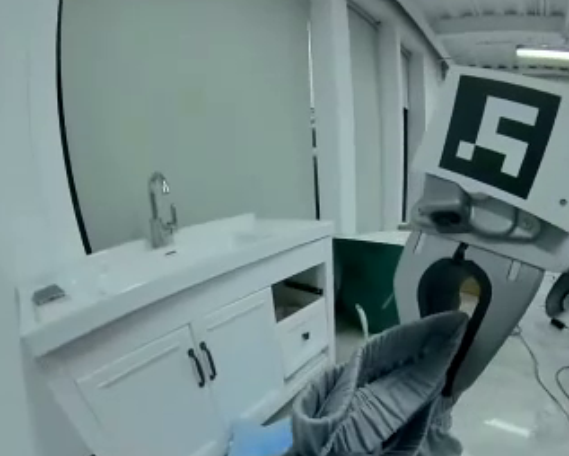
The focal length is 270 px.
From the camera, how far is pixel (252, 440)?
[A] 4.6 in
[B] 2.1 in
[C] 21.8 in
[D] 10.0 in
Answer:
C
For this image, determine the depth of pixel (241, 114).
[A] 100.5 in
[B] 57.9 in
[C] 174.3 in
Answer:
B
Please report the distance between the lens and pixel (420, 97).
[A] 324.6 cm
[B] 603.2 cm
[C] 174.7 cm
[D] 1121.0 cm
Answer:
A
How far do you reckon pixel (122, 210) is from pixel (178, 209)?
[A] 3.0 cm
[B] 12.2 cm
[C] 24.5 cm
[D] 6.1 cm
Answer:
C
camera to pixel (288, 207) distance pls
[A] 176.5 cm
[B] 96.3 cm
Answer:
A
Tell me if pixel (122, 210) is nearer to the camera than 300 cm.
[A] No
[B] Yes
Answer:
B
